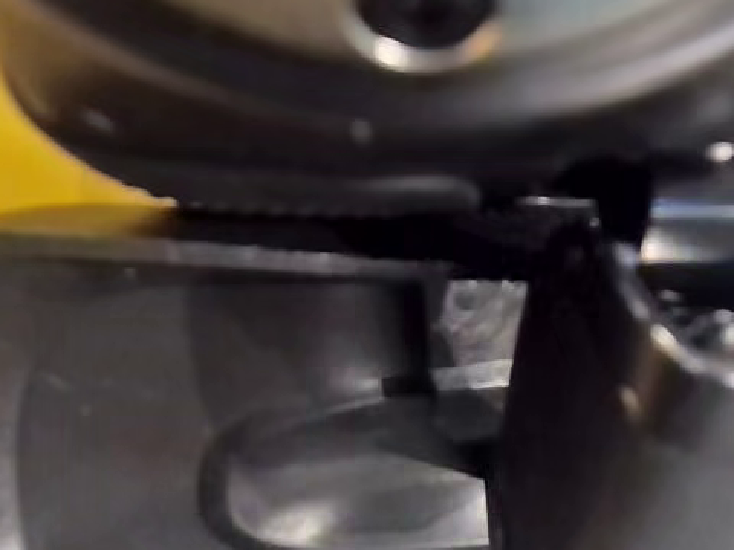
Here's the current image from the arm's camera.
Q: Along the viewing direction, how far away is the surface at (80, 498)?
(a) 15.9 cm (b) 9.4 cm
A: (b)
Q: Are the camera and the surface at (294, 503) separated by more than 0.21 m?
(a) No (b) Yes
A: (a)
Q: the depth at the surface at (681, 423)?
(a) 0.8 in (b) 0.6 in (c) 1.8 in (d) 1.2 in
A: (d)
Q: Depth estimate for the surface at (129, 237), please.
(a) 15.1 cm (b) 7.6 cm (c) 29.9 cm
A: (b)
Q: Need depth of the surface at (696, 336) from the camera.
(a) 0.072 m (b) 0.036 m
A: (b)
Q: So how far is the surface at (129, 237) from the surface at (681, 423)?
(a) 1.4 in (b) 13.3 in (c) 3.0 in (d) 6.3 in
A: (c)
